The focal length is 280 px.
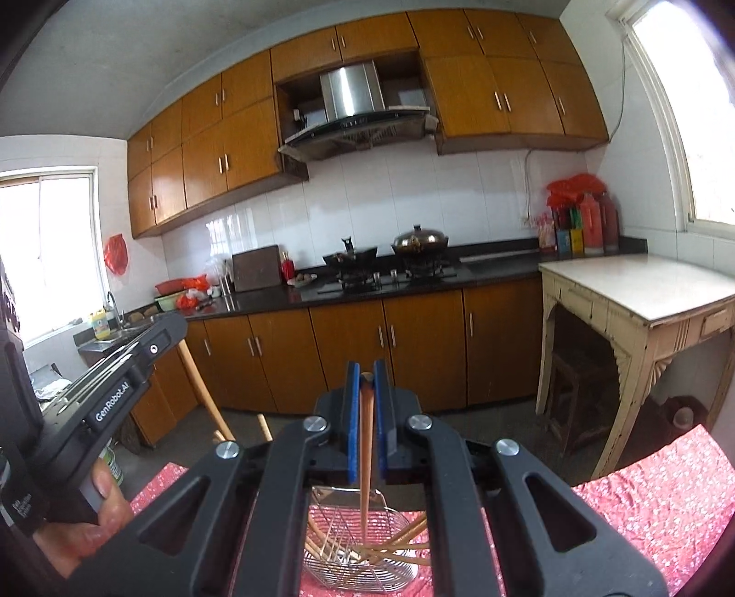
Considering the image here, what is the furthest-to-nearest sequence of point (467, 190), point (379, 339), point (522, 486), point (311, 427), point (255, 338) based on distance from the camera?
point (467, 190), point (255, 338), point (379, 339), point (311, 427), point (522, 486)

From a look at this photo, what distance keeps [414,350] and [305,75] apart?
1680 mm

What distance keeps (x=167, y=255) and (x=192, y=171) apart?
1045 mm

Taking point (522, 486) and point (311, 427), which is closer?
point (522, 486)

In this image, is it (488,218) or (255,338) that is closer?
(255,338)

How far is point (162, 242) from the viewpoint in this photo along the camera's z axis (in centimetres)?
211.8

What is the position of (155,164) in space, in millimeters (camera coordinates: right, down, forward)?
(-1630, -1045, 1538)

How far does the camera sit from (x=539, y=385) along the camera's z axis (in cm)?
119.2

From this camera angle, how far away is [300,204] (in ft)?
5.94

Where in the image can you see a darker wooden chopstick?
[365, 459]

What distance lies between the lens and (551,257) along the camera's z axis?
4.317 feet

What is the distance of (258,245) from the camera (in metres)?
1.94

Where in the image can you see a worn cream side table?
[642,293]

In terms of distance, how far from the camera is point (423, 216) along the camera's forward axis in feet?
5.54

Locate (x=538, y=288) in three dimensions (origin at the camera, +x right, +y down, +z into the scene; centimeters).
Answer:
(80.0, -5.5, 114.2)

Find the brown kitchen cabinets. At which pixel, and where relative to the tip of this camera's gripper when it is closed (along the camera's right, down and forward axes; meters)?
[348,349], offset (-0.089, 0.210, 1.257)

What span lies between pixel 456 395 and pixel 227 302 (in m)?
1.51

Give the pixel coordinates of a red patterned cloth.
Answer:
(652,504)

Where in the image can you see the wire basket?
(363, 546)

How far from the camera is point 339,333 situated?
1372 millimetres

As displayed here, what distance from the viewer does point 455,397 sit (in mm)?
1370

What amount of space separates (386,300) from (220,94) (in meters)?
1.74
